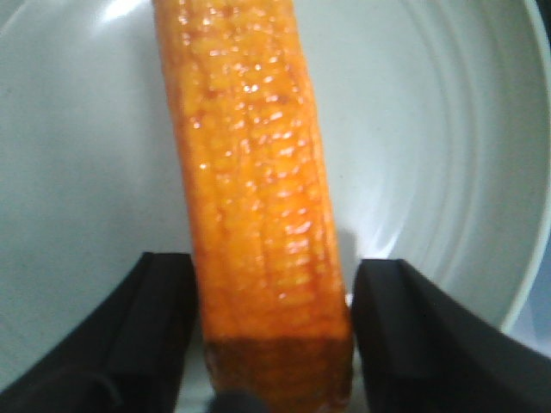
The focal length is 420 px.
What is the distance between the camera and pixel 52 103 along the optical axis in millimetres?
125

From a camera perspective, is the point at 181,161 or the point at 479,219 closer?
the point at 181,161

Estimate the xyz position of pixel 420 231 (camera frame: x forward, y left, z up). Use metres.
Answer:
(0.138, -0.047, -0.014)

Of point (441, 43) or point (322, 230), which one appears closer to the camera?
point (322, 230)

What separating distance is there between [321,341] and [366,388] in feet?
0.05

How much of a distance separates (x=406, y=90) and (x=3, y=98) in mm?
122

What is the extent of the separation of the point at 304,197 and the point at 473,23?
81mm

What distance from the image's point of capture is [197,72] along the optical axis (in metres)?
0.09

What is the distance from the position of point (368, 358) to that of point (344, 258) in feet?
0.16

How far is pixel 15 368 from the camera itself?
4.70 inches

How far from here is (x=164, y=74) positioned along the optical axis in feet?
0.33

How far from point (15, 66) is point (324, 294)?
0.352 feet

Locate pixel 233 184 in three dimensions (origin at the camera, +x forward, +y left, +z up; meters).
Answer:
(0.094, 0.009, 0.001)

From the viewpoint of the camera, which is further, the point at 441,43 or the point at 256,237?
the point at 441,43

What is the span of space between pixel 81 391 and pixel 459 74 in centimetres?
13.0

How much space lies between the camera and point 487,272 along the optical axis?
0.13 metres

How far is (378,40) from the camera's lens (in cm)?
13.7

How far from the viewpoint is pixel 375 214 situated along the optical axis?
0.453 feet

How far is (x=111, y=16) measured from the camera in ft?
0.41

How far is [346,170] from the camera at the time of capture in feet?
0.45

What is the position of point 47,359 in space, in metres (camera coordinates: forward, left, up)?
(0.076, 0.041, -0.031)
